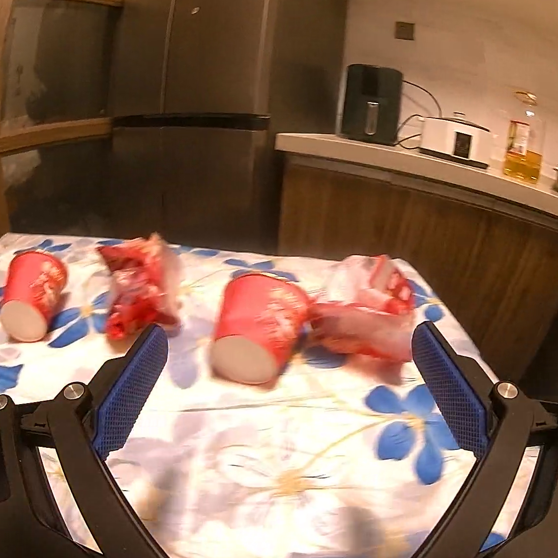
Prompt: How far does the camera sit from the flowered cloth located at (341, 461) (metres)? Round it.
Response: Somewhere near 0.16 m.

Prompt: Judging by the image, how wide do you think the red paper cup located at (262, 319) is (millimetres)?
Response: About 61 mm, judging by the image.

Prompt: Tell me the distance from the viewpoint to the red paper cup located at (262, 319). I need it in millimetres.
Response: 217 mm or so.

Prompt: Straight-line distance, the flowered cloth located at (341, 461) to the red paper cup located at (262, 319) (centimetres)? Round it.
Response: It's about 12 cm.

